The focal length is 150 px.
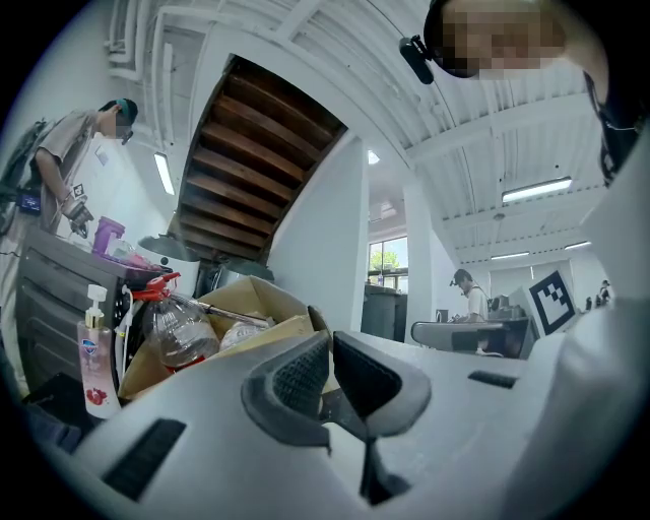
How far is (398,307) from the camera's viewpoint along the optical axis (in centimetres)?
139.3

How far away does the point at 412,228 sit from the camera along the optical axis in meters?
1.526

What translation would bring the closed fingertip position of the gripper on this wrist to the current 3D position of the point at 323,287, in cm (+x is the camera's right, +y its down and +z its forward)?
(-3.2, 16.3, 98.1)

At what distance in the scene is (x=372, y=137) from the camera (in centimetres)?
119.5

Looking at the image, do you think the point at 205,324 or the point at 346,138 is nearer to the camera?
the point at 205,324

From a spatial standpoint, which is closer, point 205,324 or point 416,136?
point 205,324

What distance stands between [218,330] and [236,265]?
30.25 inches

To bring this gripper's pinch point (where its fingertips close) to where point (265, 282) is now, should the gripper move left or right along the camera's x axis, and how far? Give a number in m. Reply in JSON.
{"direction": "left", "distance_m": 0.274}

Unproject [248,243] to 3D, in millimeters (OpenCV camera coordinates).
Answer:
(-1085, -205, 1978)

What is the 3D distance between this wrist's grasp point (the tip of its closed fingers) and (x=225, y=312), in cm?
59.1

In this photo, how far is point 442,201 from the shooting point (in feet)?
7.037

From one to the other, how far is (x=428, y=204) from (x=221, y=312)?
2090 millimetres

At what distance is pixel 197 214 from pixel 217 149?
0.858 m

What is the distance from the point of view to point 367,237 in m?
1.022

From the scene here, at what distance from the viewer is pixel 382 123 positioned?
107.3 cm

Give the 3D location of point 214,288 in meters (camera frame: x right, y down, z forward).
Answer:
(-1.006, 0.279, 1.185)

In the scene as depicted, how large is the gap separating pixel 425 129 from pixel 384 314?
189.0 centimetres

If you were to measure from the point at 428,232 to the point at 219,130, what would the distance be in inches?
88.58

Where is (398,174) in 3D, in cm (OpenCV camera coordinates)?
(83.5, -97.8, 156.0)

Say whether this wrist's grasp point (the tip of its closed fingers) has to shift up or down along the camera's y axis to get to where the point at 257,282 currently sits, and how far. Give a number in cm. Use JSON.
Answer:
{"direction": "down", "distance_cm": 7.0}

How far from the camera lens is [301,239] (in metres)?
1.589

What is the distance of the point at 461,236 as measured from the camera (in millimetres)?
3011

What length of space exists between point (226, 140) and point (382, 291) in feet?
6.222

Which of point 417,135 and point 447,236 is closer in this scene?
point 417,135

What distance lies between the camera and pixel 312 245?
137.8 cm

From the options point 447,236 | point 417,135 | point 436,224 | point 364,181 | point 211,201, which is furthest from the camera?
point 447,236

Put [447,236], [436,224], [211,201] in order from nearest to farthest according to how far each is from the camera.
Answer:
[211,201], [436,224], [447,236]
